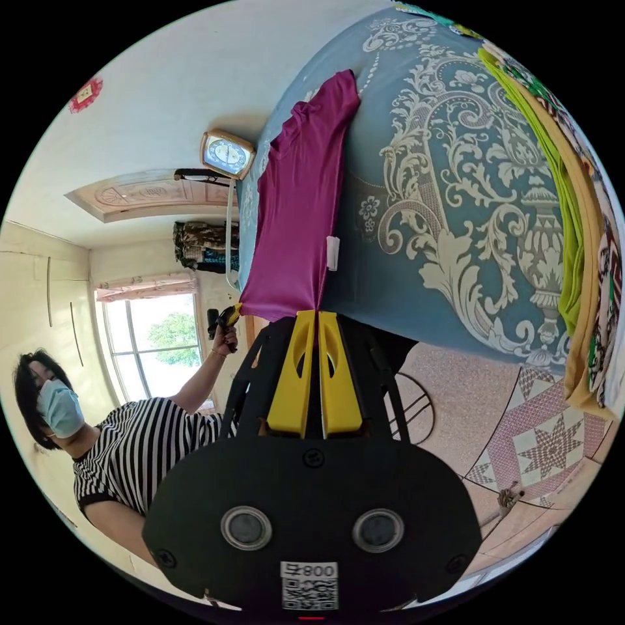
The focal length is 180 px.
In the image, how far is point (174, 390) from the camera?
3.27 metres

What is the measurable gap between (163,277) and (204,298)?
3.111ft

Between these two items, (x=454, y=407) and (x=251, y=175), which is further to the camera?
(x=251, y=175)

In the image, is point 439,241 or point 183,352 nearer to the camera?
point 439,241

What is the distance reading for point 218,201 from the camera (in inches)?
73.49

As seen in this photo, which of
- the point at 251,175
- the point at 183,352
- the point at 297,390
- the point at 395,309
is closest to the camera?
the point at 297,390

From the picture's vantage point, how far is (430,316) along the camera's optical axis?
0.18 meters

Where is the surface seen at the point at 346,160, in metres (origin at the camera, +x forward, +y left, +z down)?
(0.267, -0.069, -0.299)

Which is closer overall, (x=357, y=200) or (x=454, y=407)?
(x=357, y=200)

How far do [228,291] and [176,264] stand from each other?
1189 mm

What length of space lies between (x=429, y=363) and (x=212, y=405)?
4.46 meters

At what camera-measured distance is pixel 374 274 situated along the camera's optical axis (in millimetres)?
249

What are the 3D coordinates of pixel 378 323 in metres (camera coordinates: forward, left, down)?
(0.254, -0.099, 0.007)

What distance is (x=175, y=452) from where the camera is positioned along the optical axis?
10.25 inches

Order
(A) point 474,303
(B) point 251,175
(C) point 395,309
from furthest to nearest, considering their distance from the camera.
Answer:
(B) point 251,175 > (C) point 395,309 > (A) point 474,303

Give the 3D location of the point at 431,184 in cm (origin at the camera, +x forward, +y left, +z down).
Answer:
(15.4, -14.3, -15.8)

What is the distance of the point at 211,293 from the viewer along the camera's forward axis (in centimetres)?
328.4

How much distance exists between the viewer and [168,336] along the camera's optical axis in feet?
10.24

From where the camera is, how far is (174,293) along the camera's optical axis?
9.484 feet

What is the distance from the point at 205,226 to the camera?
2182 millimetres

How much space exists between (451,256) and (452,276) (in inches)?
0.84

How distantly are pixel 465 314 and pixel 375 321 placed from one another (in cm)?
12.8

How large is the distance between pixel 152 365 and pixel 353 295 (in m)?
4.59
